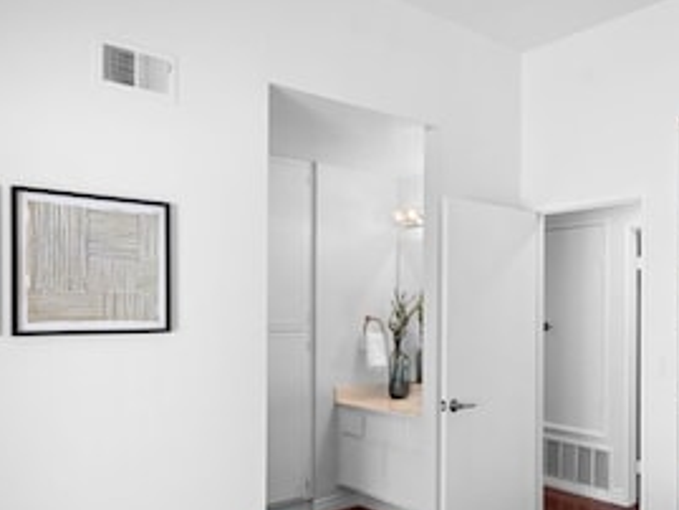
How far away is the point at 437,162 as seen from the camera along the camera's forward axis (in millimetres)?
3608

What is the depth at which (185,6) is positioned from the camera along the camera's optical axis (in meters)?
2.87

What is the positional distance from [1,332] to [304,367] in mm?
2336

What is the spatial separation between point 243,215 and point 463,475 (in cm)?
173

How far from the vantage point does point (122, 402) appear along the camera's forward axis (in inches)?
104

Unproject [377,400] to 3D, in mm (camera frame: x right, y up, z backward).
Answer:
(273, -953, -4412)

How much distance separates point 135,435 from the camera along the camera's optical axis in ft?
8.70

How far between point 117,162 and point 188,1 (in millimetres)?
705

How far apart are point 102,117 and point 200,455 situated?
130 centimetres

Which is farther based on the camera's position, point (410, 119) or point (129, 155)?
point (410, 119)

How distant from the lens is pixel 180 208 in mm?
2796

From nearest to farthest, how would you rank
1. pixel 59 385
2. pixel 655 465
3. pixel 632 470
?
pixel 59 385, pixel 655 465, pixel 632 470

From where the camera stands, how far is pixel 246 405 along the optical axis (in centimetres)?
289

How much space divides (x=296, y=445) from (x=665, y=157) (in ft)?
9.23

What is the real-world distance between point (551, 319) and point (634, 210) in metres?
1.01

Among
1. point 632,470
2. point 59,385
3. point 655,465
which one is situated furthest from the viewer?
point 632,470

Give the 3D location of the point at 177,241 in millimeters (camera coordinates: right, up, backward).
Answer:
(-578, 39, -2782)

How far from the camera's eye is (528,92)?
3956mm

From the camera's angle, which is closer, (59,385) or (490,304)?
(59,385)

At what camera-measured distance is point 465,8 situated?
3508 millimetres

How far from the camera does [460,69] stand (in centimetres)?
371

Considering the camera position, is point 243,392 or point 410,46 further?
point 410,46

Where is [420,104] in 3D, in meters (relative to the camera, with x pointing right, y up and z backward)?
(0.44, 0.75, -3.53)
